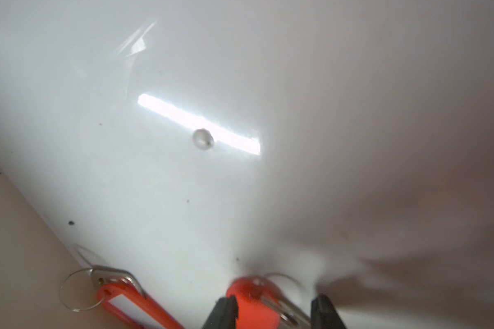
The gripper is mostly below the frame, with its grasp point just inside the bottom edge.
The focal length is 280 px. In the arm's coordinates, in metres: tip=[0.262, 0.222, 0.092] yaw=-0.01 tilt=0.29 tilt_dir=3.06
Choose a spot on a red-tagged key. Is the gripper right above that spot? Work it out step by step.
Red-tagged key: at (254, 325)
Where the gripper would land: (272, 310)
Error right in the image ≈ -0.007 m
Error up in the image ≈ -0.009 m
Image right, in the arm's axes = (cos(yaw), sin(yaw)) = (cos(-0.01), sin(-0.01)) = (1.000, -0.010)
Image up, in the arm's axes = (-sin(yaw), cos(yaw)) = (0.010, 1.000)
Move = error right × image right + error up × image up = -0.007 × (1.000, -0.010) + (-0.009) × (0.010, 1.000) = (-0.007, -0.009) m
Target = tip + move = (0.262, 0.222) + (-0.007, -0.009) = (0.255, 0.213) m
Distance to move = √((-0.007)² + (-0.009)²) = 0.011 m
Lined up (within 0.02 m)? 0.011 < 0.02, so yes
